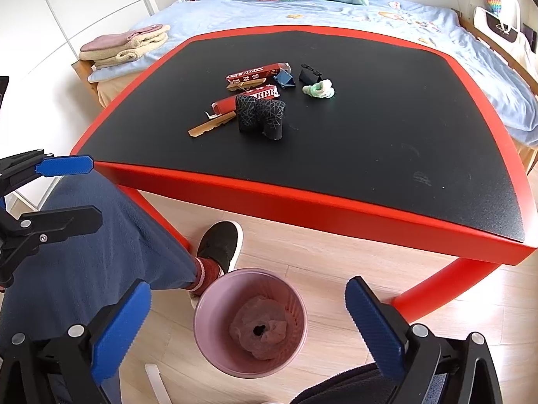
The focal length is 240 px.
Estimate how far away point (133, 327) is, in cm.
8.6
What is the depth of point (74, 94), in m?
1.103
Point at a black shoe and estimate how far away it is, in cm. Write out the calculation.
Position in the image: (221, 242)
Edges: (202, 237), (240, 250)
Span in pixels = sqrt((240 - 202)^2 + (250 - 237)^2) = 40 px
Actual span ≈ 11.5 cm
Distance from the camera = focal length * actual span / span in pixels = 240 * 11.5 / 40 = 69.0 cm
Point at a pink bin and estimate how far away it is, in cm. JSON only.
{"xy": [223, 298], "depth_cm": 49.1}
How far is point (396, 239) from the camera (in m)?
0.185
